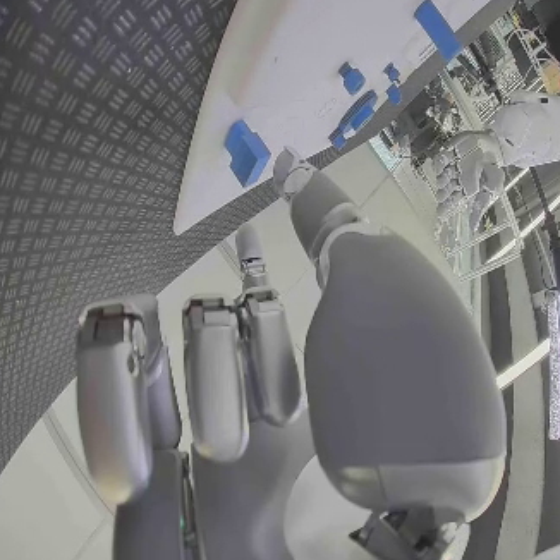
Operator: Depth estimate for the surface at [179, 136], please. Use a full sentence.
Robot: The distance from the camera to the surface at [179, 136] is 107 mm.
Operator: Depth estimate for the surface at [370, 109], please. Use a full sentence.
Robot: The distance from the camera to the surface at [370, 109] is 257 mm.
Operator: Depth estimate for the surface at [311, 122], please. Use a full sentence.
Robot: The distance from the camera to the surface at [311, 122] is 209 mm.
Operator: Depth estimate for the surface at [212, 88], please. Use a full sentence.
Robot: The distance from the camera to the surface at [212, 88] is 89 mm.
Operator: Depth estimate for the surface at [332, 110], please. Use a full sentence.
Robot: The distance from the camera to the surface at [332, 110] is 219 mm.
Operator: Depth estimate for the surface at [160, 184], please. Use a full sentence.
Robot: The distance from the camera to the surface at [160, 184] is 126 mm.
